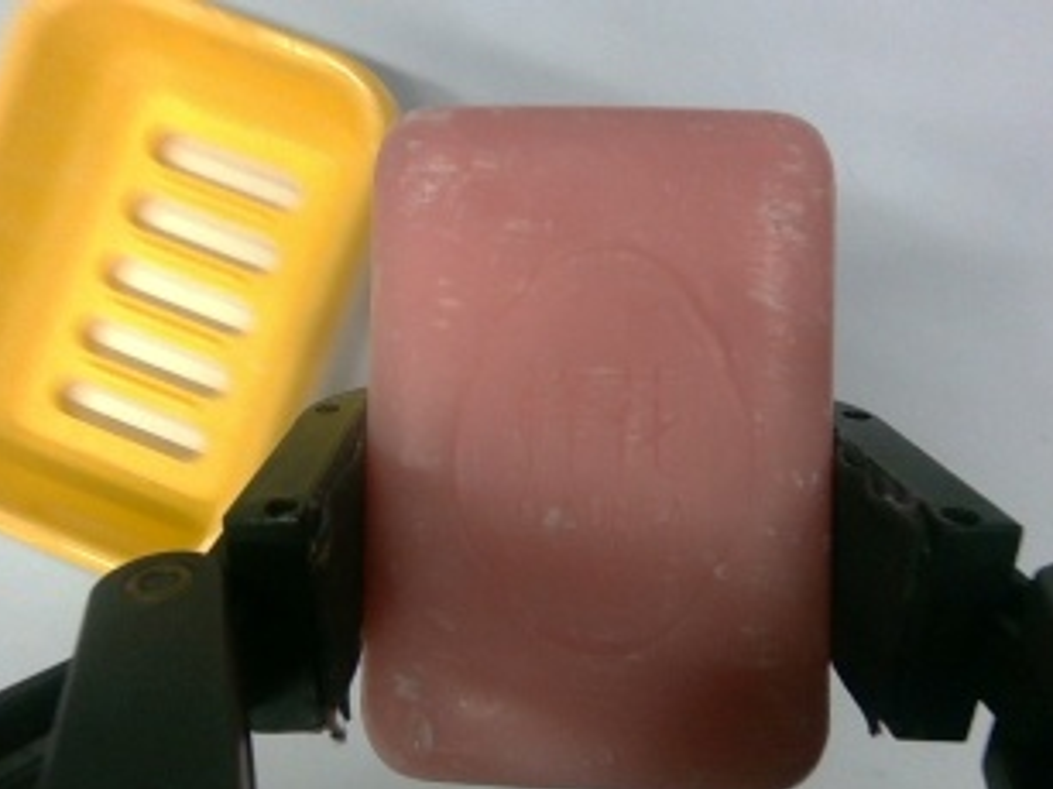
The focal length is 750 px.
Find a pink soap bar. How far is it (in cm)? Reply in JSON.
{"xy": [601, 413], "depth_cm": 6.9}
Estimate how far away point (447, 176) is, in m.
0.072
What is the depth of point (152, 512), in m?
0.187
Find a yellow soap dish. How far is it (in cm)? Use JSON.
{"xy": [132, 296], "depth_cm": 19.3}
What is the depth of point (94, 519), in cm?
18.0
